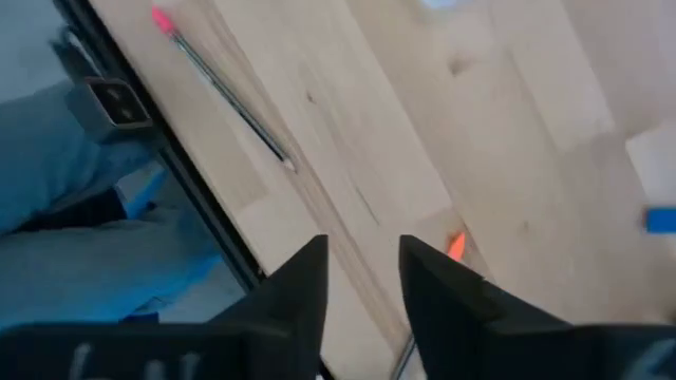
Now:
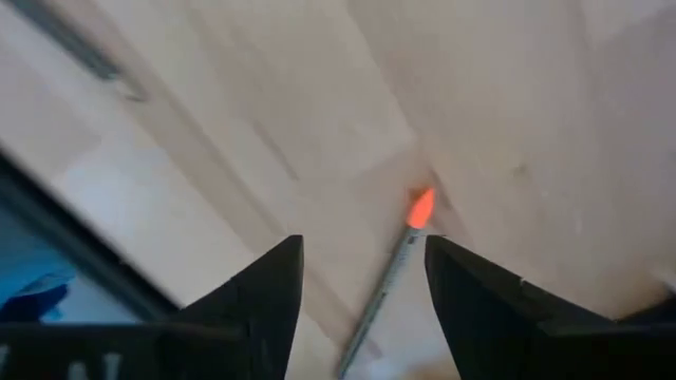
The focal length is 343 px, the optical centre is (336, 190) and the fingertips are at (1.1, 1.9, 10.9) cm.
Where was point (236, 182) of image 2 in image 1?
[341, 224]
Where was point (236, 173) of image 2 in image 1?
[342, 218]
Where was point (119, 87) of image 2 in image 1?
[288, 165]
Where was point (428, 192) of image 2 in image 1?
[461, 237]
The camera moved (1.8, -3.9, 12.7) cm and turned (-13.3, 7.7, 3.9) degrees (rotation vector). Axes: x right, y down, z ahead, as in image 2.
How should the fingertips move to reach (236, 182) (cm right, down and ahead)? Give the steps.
Match in image 1: (341, 224)
Lens distortion: small
With the camera's turn undone = (341, 224) rotated by (13.3, -7.7, -3.9) degrees = (294, 145)
Parallax in x = 294 - 236 = 58 px
Pixels from centre = 294 - 336 = -42 px
Depth = (focal length * move right - pixels from centre * move ahead) / parallax = (343 * 1.8 - (-42) * 12.7) / 58 = (617.4 - (-533.4)) / 58 = 1150.8 / 58 = 19.8 cm
Right of the camera = (x - centre x) * depth / focal length = (236 - 336) * 19.8 / 343 = -5.8 cm
Down from the camera = (y - centre y) * depth / focal length = (182 - 190) * 19.8 / 343 = -0.5 cm
Offset = (right, down, depth) - fingertips = (-5.8, -0.5, 19.8) - (1.1, 1.9, 10.9) = (-6.9, -2.4, 8.9) cm
Between the fingers? no
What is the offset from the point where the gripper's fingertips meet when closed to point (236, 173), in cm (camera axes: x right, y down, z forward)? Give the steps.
Match in image 1: (342, 218)
Lens distortion: small
With the camera's turn undone = (342, 218) rotated by (13.3, -7.7, -3.9) degrees = (295, 139)
Parallax in x = 295 - 236 = 59 px
Pixels from centre = 295 - 336 = -41 px
Depth = (focal length * move right - pixels from centre * move ahead) / parallax = (343 * 1.8 - (-41) * 12.7) / 59 = (617.4 - (-520.7)) / 59 = 1138.1 / 59 = 19.3 cm
Right of the camera = (x - centre x) * depth / focal length = (236 - 336) * 19.3 / 343 = -5.6 cm
Down from the camera = (y - centre y) * depth / focal length = (173 - 190) * 19.3 / 343 = -1.0 cm
Offset = (right, down, depth) - fingertips = (-5.6, -1.0, 19.3) - (1.1, 1.9, 10.9) = (-6.7, -2.9, 8.4) cm
Between the fingers? no
